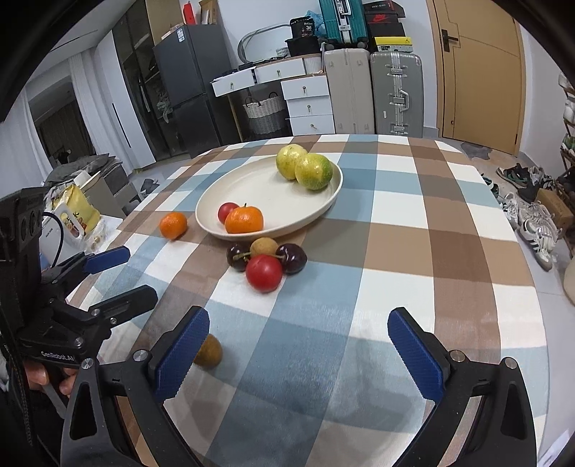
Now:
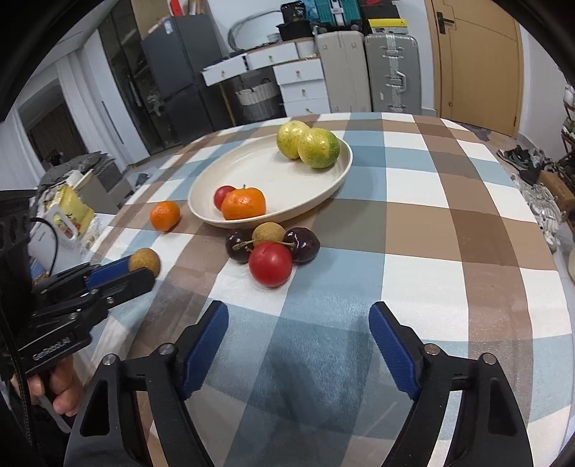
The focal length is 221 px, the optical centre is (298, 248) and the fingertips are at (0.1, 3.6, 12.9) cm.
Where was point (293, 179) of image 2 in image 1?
[289, 199]
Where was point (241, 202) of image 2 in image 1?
[242, 218]
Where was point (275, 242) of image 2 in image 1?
[268, 255]
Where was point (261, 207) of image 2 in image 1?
[259, 224]
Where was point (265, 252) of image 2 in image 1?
[260, 263]
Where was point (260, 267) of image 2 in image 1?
[254, 275]
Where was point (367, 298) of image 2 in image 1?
[344, 305]
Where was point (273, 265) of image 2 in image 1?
[266, 274]
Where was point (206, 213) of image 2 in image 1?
[211, 225]
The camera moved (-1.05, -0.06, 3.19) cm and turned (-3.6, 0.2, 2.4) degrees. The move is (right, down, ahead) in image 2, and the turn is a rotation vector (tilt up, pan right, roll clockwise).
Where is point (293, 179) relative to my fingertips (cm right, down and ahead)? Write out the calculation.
In image 1: (289, 199)
Lens distortion: small
Without the rotation = (289, 199) rotated by (3.6, -0.2, -2.4) degrees = (286, 185)
Shift in x = 286 - 293 = -7 px, too small to triangulate
Estimated depth ≈ 27.3 cm
Right of the camera ≈ -0.6 cm
Down from the camera ≈ -8.8 cm
From the fingertips = (right, down, depth) - fingertips = (-0.6, -8.8, 27.3) - (0.1, 3.6, 12.9) = (-0.7, -12.4, 14.4) cm
Between the fingers? no
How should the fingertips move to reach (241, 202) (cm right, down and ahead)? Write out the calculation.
In image 1: (242, 218)
Lens distortion: small
Without the rotation = (242, 218) rotated by (3.6, -0.2, -2.4) degrees = (239, 206)
Shift in y = 206 - 202 = 4 px, too small to triangulate
Estimated depth ≈ 19.9 cm
Right of the camera ≈ -5.3 cm
Down from the camera ≈ -4.3 cm
From the fingertips = (right, down, depth) - fingertips = (-5.3, -4.3, 19.9) - (0.1, 3.6, 12.9) = (-5.4, -7.9, 7.0) cm
Between the fingers? no
